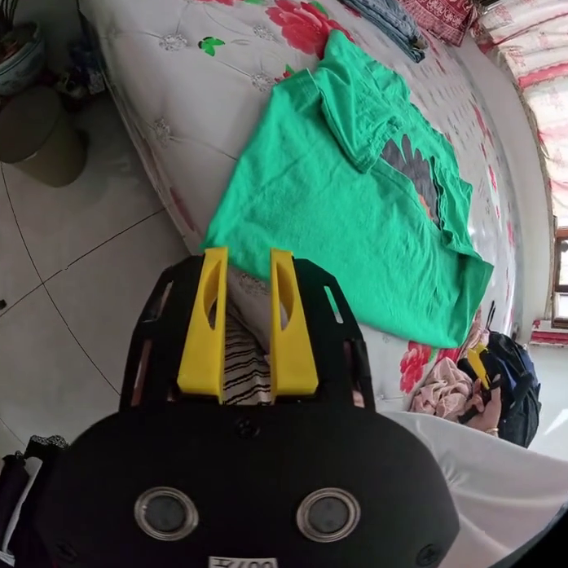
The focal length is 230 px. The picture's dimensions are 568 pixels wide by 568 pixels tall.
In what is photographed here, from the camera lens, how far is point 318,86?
0.703 ft

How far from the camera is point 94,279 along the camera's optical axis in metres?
0.831

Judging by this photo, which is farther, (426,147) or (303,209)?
(426,147)

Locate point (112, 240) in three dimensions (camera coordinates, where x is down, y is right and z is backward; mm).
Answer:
(-178, -794, -855)

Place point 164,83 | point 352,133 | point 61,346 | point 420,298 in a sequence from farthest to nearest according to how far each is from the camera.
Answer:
point 61,346 → point 420,298 → point 352,133 → point 164,83

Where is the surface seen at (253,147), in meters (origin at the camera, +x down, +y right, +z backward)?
(-0.141, -0.029, -0.210)

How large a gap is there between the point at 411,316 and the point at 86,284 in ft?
3.997

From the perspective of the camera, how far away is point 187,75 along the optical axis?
0.177 meters

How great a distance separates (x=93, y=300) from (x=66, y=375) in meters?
0.446

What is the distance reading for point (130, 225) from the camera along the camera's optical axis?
89.1cm

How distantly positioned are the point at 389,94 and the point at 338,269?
430 mm

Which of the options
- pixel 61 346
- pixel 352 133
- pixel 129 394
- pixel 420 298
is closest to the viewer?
pixel 129 394

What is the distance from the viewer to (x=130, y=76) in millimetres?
169

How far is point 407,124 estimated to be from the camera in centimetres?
39.7

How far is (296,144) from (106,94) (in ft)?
4.340

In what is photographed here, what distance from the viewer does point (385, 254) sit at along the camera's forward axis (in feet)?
1.147

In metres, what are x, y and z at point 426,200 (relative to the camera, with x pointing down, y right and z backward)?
(-0.170, 0.320, -0.432)

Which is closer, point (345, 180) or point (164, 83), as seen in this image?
point (164, 83)

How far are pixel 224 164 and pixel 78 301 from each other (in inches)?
42.78

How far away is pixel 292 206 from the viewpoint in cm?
24.4

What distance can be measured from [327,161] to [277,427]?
303 millimetres

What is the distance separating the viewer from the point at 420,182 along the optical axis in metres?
0.408

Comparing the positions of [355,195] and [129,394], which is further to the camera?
[355,195]
